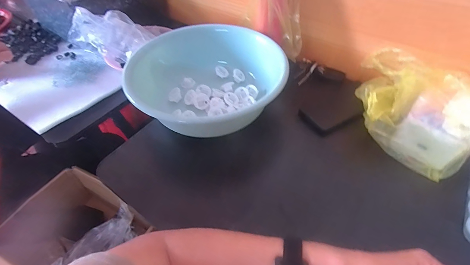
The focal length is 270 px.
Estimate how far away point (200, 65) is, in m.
0.469
